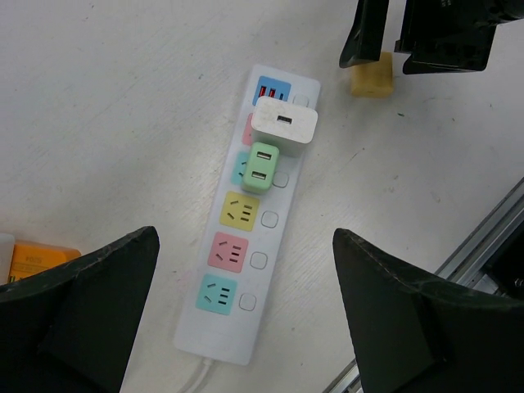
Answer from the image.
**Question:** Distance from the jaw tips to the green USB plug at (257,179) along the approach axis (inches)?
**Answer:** Roughly 4.3 in.

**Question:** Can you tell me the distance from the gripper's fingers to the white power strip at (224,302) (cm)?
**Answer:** About 18.6 cm from the white power strip at (224,302).

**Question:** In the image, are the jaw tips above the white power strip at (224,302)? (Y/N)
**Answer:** Y.

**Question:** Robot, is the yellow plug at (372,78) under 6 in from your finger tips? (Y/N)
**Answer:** N

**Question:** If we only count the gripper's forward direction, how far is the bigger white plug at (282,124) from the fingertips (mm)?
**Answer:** Around 141 mm forward.

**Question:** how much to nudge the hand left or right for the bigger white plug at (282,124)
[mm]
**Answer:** I'd say 27 mm right.

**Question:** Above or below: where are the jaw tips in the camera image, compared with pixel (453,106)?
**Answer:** The jaw tips appear below pixel (453,106) in the camera image.

